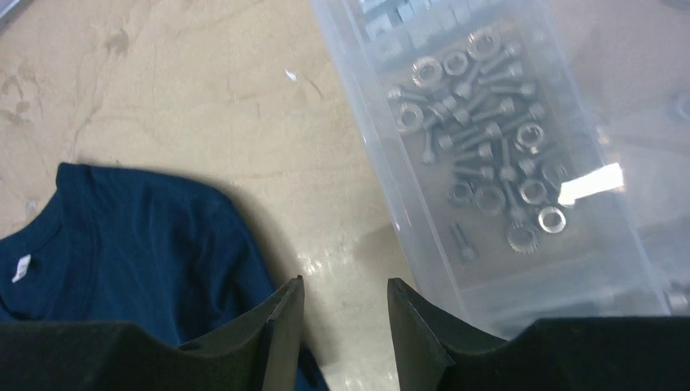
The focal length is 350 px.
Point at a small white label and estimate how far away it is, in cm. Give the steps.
Position in the image: (22, 265)
Opposite edges: (17, 280), (26, 255)
Span in the image = √((26 - 17)² + (280 - 255)²) = 27 px
True span ≈ 2.1 cm
Distance = focal length × true span / span in the image = 350 × 2.1 / 27 = 27.2 cm
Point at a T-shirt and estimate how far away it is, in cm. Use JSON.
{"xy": [135, 252], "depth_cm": 23.6}
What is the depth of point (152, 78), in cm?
21.9
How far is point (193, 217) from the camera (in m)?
0.211
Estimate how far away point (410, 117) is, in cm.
15.8
